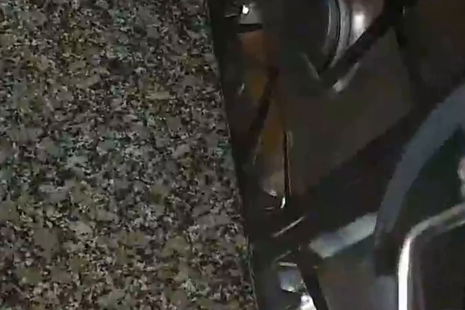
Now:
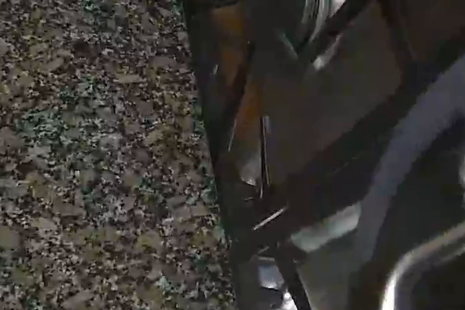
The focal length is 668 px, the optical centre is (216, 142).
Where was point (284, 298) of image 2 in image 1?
[302, 300]
